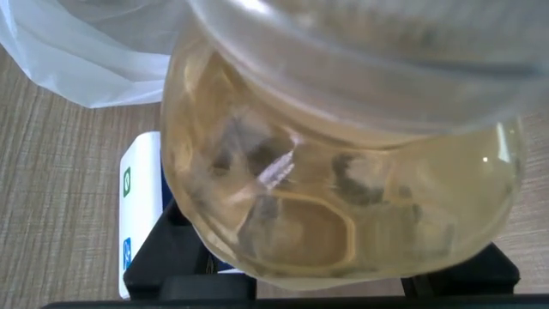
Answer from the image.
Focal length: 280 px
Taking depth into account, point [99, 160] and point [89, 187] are 2 cm apart.
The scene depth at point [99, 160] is 19 cm.
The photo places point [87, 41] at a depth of 20 cm.
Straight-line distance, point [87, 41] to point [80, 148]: 8 cm.
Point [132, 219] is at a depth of 16 cm.
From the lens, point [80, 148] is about 19 cm away.
